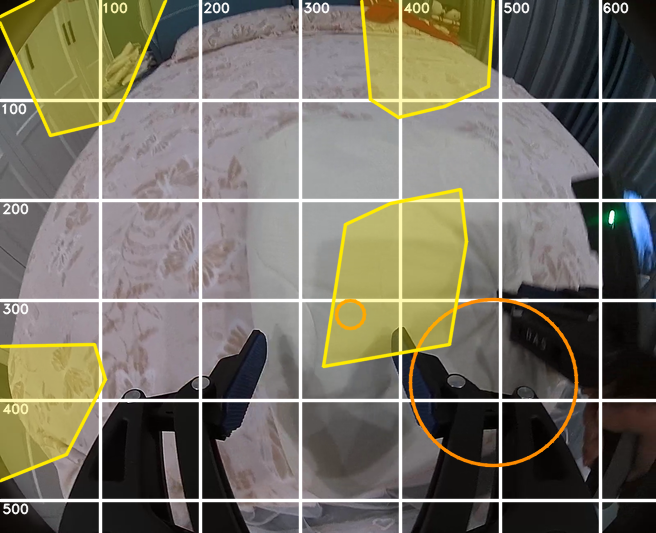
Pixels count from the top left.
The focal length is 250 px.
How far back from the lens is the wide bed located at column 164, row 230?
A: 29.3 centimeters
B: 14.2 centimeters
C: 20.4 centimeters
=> A
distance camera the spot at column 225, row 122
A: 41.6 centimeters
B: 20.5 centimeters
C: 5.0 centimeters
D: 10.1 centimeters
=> A
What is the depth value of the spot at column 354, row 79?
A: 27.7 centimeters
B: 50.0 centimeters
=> B
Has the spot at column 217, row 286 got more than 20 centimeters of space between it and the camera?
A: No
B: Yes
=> B
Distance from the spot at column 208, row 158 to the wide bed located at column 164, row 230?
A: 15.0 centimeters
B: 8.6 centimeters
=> A
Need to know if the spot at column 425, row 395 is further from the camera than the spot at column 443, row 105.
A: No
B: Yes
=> A
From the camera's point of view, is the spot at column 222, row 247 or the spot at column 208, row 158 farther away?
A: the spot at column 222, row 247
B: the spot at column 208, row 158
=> B
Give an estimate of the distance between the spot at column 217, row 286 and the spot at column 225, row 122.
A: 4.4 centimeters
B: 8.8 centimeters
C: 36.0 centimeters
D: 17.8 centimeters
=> C
